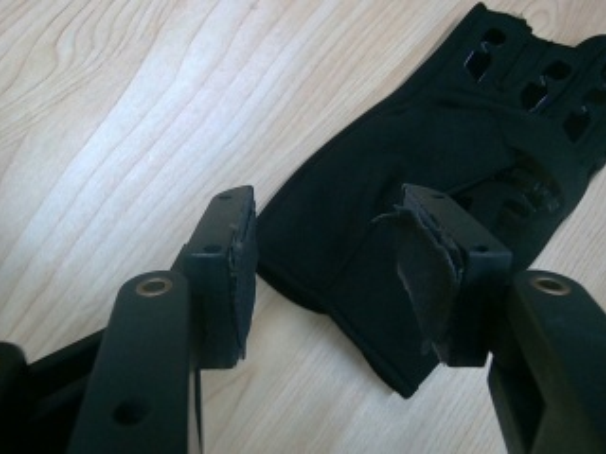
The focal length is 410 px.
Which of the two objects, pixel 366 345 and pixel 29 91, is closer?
pixel 366 345

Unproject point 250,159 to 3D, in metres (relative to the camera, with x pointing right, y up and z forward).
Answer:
(-0.023, 0.030, 0.182)

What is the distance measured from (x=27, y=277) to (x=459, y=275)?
156 millimetres

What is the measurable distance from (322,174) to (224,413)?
0.100 meters

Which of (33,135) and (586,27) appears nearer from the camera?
(33,135)

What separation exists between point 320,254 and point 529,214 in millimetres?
92

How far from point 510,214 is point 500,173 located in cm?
2.1

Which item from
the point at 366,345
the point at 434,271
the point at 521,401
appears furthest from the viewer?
the point at 366,345

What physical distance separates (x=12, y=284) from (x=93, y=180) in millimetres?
50

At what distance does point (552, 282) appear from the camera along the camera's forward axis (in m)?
0.075

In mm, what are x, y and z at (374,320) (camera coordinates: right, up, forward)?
(26, -35, 152)

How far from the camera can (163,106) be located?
183 millimetres

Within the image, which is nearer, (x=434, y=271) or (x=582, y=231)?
(x=434, y=271)

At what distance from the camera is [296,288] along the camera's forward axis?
154mm

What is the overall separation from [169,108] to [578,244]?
0.201m

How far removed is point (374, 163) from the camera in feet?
0.571

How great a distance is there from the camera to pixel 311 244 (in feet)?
0.518

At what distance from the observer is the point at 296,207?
6.49 inches

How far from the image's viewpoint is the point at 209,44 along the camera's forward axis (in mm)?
195

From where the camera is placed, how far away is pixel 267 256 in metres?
0.156

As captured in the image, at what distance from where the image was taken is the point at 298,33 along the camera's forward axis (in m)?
0.204

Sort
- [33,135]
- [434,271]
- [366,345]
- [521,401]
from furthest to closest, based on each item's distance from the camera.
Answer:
1. [33,135]
2. [366,345]
3. [434,271]
4. [521,401]

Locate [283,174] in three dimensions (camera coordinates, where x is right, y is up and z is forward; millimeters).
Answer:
(-9, 23, 183)
